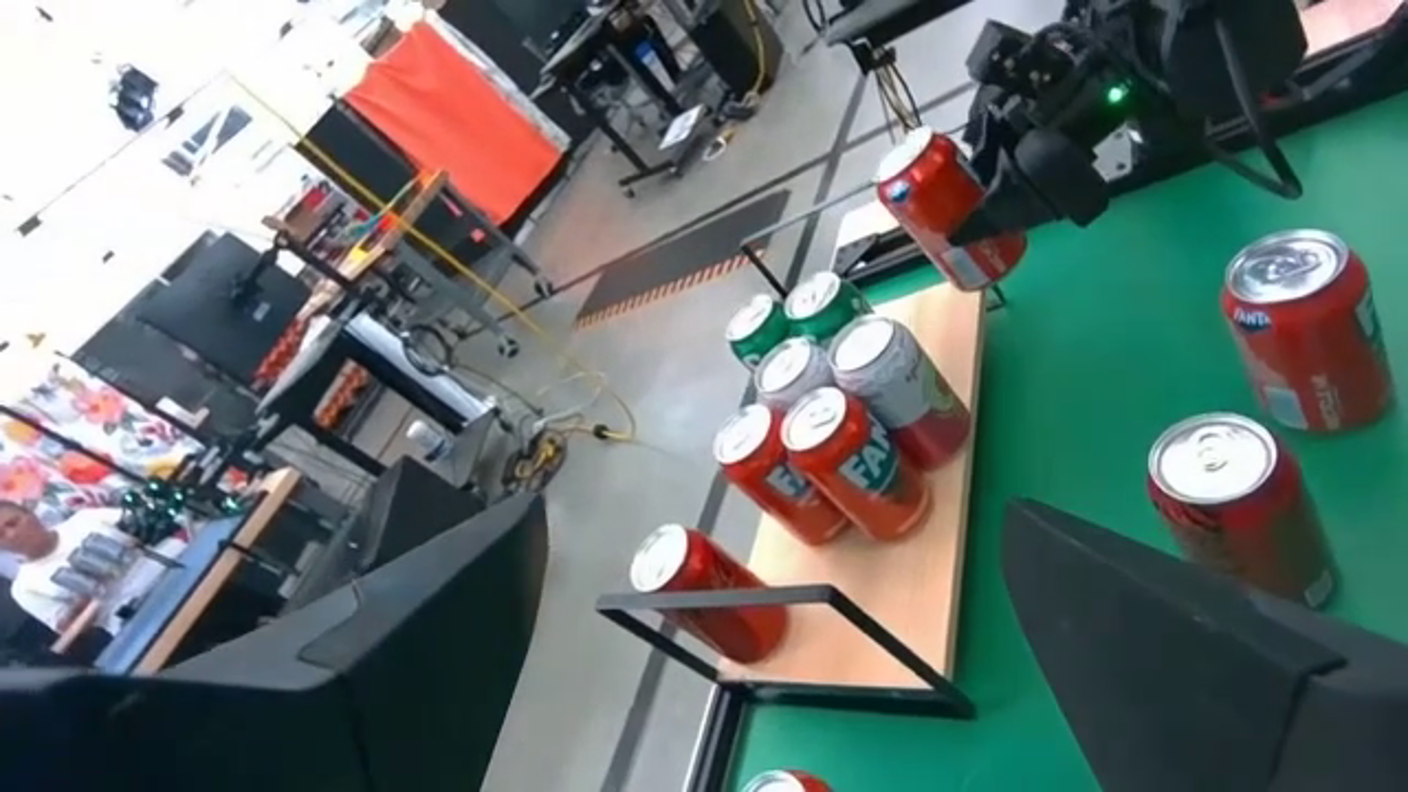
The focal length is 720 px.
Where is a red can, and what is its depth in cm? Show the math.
Location: (927, 185)
Opposite edges: (897, 148), (1004, 274)
Size in pixels = √((1004 - 897)² + (274 - 148)²) = 165 px
Real size ≈ 12.3 cm
Depth = focal length · real size / size in pixels = 720 · 12.3 / 165 = 53.7 cm
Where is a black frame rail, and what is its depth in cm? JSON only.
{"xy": [936, 700], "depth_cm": 48.2}
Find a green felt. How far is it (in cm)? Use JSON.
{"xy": [1112, 355], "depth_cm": 57.8}
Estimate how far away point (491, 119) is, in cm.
543.0
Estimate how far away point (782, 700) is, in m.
0.574
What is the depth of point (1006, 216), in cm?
48.7
